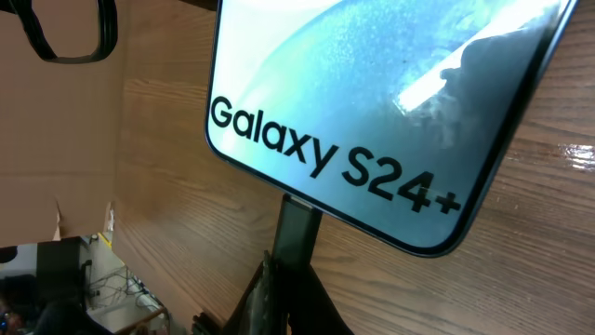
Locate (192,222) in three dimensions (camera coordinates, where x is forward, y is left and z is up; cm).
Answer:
(52.8, 17.8, -9.9)

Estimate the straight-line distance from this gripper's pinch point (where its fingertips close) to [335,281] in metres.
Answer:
0.265

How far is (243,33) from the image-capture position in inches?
2.88

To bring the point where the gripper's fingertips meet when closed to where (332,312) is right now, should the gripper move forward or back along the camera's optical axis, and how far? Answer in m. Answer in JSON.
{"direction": "back", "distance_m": 0.031}

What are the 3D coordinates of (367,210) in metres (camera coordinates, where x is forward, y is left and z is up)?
(0.063, -0.015, -0.009)

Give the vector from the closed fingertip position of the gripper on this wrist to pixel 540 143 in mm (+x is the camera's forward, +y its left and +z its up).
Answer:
(127, -183, 51)

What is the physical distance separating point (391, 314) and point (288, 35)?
30.5 centimetres

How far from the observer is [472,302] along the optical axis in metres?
0.251

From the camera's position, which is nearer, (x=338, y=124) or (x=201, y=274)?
(x=338, y=124)

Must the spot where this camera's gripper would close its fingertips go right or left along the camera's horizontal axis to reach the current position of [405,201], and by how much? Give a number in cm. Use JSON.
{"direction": "right", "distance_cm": 2.2}

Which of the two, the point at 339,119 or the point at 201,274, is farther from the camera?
the point at 201,274

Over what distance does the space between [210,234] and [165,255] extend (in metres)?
0.169

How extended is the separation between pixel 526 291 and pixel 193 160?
471 mm

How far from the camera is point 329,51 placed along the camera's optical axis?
2.49 inches

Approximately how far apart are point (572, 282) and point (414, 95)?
0.826 feet

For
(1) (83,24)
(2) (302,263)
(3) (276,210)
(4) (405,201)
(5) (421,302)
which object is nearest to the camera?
(4) (405,201)

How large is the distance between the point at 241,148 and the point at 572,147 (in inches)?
9.79

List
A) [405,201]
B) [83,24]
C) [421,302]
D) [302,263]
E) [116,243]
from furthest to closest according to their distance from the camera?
[116,243] > [83,24] > [421,302] > [302,263] > [405,201]

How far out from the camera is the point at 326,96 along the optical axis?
0.212 feet

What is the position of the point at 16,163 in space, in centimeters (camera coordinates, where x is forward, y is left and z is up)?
(61.4, 57.3, 0.6)

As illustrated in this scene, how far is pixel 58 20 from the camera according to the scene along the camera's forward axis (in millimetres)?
609

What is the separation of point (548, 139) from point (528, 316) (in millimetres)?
135

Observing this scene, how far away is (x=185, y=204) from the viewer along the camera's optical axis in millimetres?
543

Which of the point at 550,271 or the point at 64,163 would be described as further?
the point at 64,163

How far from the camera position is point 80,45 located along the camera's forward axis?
2.117 ft

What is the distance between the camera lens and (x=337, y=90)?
0.208 ft

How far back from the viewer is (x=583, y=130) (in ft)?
0.680
